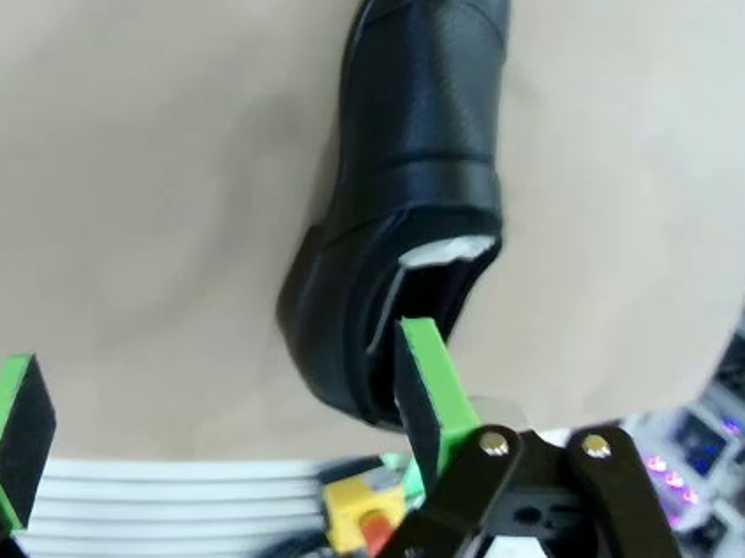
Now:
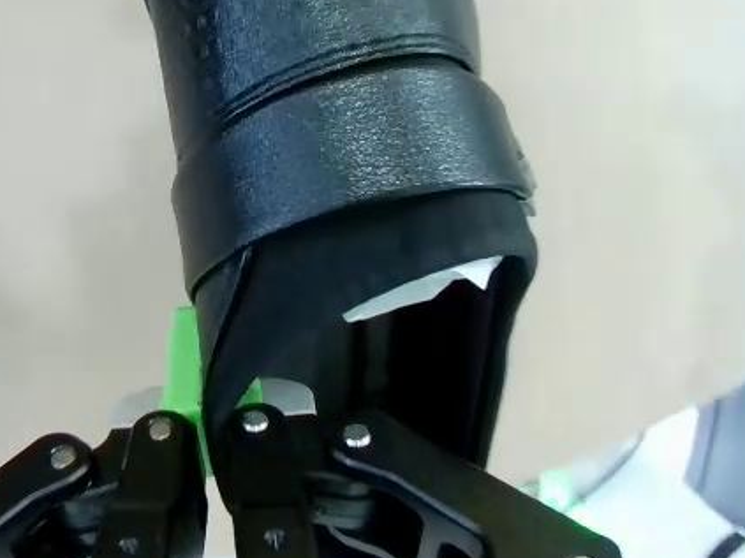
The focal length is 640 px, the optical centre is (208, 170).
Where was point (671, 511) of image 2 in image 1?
hidden
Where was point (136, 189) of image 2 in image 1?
[174, 57]
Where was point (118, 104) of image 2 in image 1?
out of view
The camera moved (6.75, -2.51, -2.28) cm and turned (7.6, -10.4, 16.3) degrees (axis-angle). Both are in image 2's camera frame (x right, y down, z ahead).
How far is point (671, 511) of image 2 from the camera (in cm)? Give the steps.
Match in image 1: hidden, so can't triangulate
Depth ≈ 45.5 cm
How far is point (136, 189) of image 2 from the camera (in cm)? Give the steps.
Match in image 1: (174, 57)
Lens distortion: small
Corrected for the turn = (174, 57) rotated by (-7.6, 10.4, -16.3) degrees = (271, 139)
Disparity in x = 271 - 136 = 135 px
Pixels from centre = 271 - 208 = 63 px
Depth = (focal length · move right - pixels from centre · move ahead) / disparity = (640 · 6.75 - 63 · (-2.28)) / 135 = (4320 - (-143.64)) / 135 = 4463.64 / 135 = 33.1 cm
